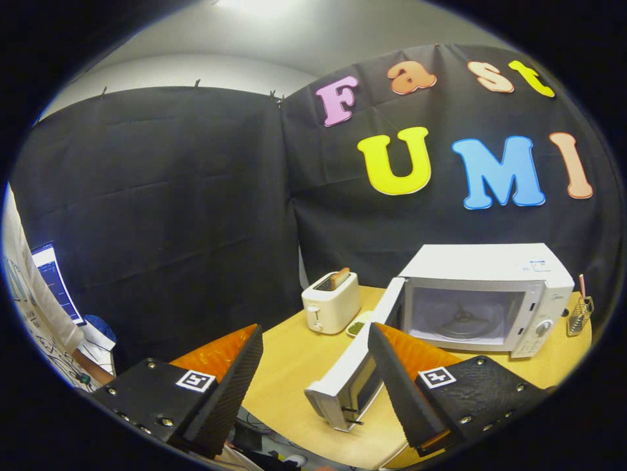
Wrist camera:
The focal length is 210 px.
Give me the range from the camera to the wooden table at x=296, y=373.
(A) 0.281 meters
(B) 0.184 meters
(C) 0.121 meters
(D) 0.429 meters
(D) 0.429 meters
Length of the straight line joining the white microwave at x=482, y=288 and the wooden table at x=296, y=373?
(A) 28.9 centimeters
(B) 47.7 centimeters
(B) 47.7 centimeters
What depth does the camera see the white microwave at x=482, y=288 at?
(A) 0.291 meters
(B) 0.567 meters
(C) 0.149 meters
(A) 0.291 meters
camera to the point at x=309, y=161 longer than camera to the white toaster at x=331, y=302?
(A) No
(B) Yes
(B) Yes
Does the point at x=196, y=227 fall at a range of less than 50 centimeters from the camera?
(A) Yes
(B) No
(B) No
